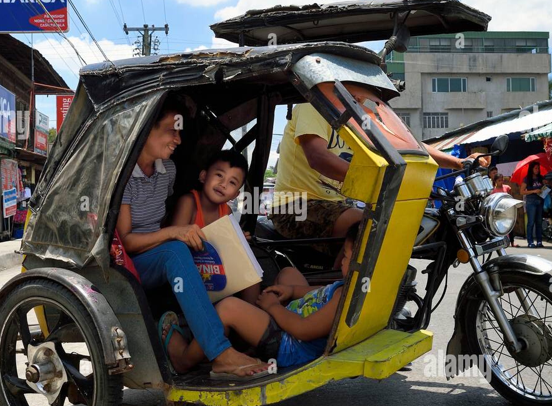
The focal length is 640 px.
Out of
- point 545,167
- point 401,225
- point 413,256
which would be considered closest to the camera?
point 401,225

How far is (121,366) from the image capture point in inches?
120

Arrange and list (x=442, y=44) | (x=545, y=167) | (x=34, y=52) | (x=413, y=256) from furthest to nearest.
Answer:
1. (x=442, y=44)
2. (x=34, y=52)
3. (x=545, y=167)
4. (x=413, y=256)

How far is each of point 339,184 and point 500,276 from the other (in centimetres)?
134

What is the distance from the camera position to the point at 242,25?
538cm

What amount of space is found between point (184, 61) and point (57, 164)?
3.46 ft

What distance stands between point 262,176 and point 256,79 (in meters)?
1.57

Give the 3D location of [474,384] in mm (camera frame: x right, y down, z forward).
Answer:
(1354, 1234, 4304)

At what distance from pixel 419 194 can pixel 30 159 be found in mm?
27462

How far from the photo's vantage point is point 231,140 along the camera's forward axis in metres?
4.84

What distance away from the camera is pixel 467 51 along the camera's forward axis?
58386 millimetres

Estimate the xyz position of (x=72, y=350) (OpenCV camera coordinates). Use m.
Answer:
(-1.87, 1.35, 5.79)

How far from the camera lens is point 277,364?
3304 millimetres

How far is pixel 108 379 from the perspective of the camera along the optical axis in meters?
3.06

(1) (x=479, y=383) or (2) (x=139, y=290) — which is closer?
(2) (x=139, y=290)

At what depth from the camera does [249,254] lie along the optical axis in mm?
3574

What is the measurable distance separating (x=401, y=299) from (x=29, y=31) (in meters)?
14.0

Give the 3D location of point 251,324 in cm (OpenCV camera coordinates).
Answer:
(-13, 64, 335)

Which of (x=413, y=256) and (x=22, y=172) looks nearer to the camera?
(x=413, y=256)

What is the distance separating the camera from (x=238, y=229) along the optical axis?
3586 mm

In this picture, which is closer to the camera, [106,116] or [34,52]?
[106,116]

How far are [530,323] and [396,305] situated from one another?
0.77 m

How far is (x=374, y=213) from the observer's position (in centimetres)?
294
